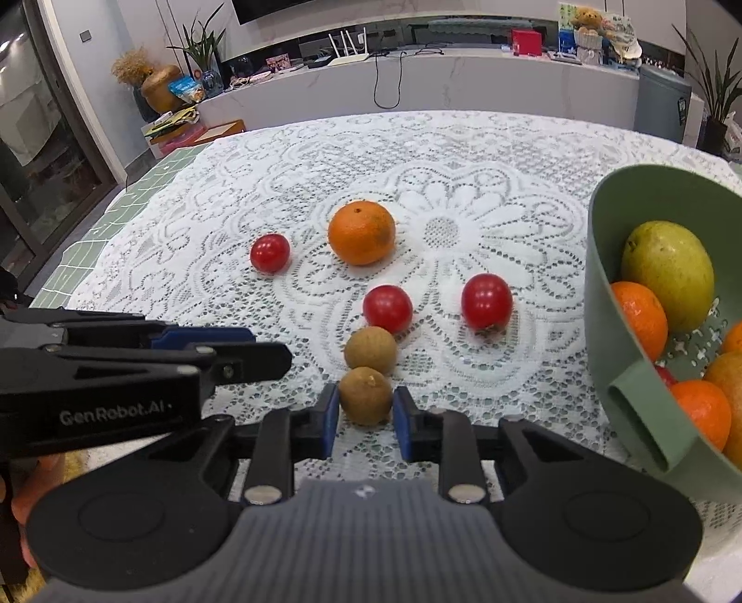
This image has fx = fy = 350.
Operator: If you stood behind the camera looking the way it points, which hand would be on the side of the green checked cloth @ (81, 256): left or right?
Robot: Left
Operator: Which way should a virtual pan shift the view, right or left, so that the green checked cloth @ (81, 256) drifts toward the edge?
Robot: Right
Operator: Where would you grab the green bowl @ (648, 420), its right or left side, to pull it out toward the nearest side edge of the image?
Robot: Right
